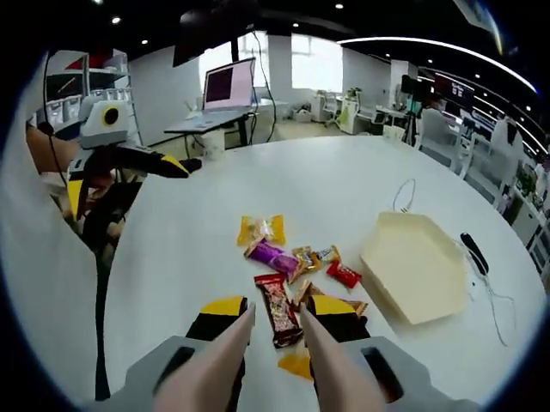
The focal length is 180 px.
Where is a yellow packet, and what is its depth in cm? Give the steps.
Pixel: (254, 227)
Opposite edges: (239, 230), (282, 229)
Size in the image = √((282 - 239)² + (230 - 229)²) = 43 px
Actual size ≈ 6.9 cm
Depth = focal length × actual size / size in the image = 180 × 6.9 / 43 = 28.9 cm
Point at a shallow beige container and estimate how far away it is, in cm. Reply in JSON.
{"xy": [415, 265], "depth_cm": 21.8}
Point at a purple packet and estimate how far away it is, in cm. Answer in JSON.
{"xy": [260, 251], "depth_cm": 24.5}
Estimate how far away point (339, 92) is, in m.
4.288
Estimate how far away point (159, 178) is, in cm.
47.0
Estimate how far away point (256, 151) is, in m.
0.574
